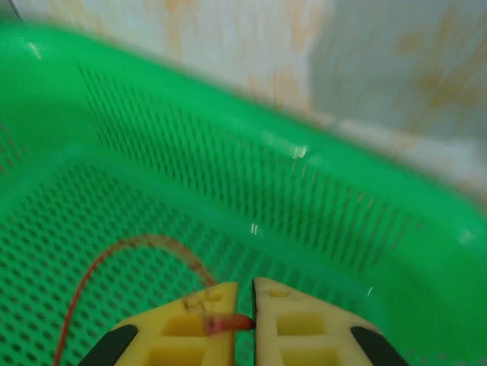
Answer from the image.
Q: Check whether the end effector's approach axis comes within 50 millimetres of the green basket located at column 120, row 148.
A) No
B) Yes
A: A) No
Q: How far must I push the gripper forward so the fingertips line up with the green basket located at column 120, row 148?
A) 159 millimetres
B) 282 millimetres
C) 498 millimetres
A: A) 159 millimetres
